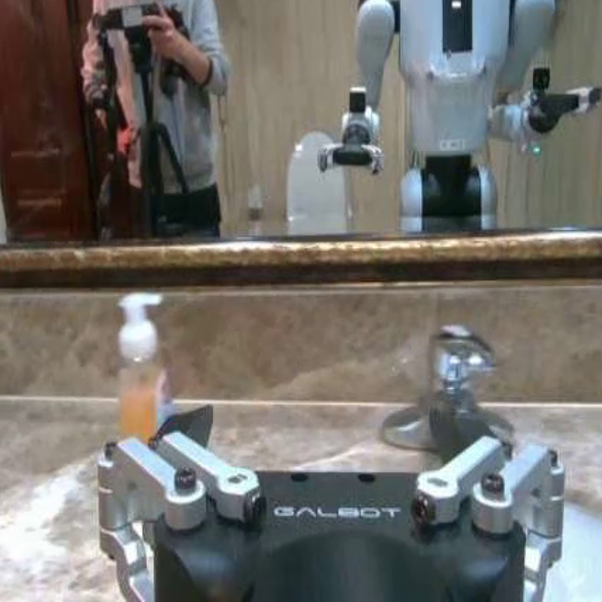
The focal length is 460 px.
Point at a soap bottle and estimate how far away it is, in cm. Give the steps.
Position in the image: (144, 398)
Edges: (121, 367), (163, 366)
Size in pixels = sqrt((163 - 121)^2 + (367 - 366)^2) = 42 px
Real size ≈ 4.1 cm
Depth = focal length * real size / size in pixels = 460 * 4.1 / 42 = 44.9 cm
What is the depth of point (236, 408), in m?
0.542
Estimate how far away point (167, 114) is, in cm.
139.6
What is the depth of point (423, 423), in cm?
45.7
